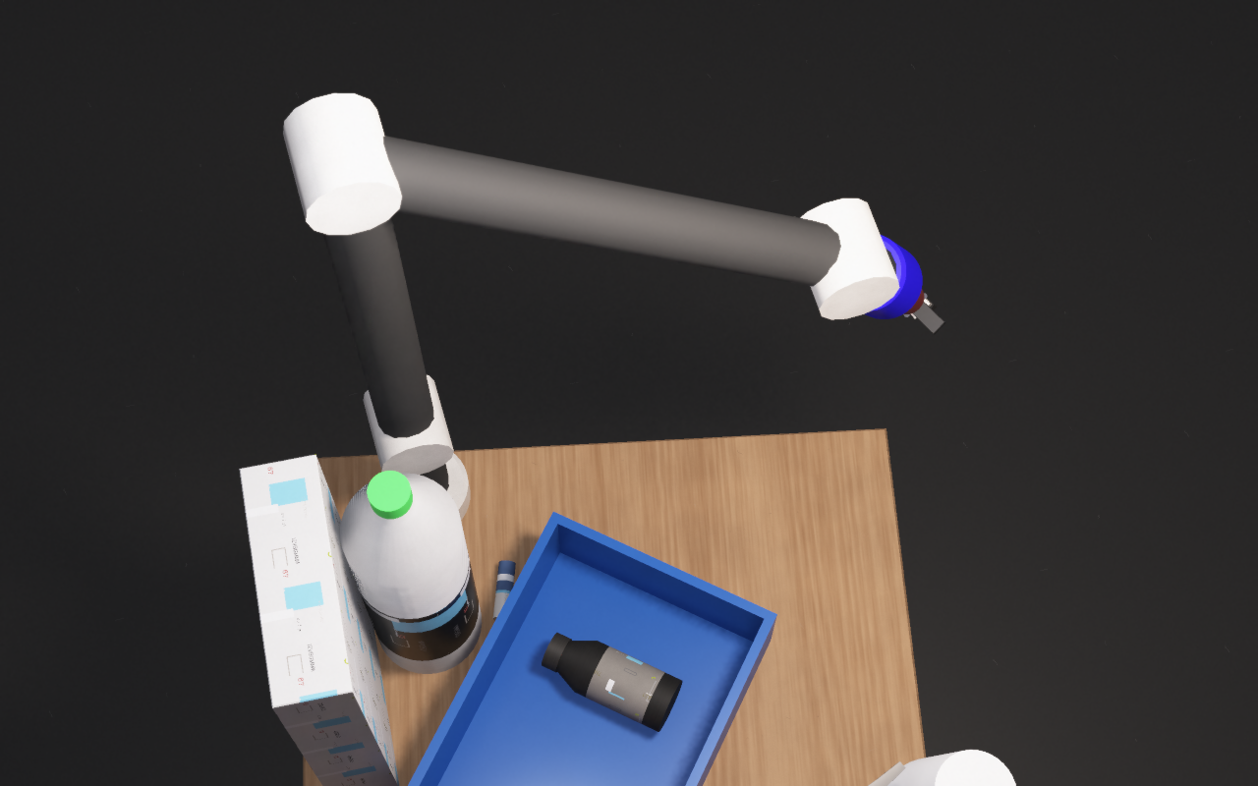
1. The surface at (530,203) vs the battery @ (503,585): is the first one farther from the camera? Return JSON.
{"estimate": false}
2. The bottle @ (613,679) vs the surface at (205,274): is the first one farther from the camera? Return JSON.
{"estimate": false}
3. The surface at (1120,54) vs the box @ (315,627): is the first one farther from the camera? Return JSON.
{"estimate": true}
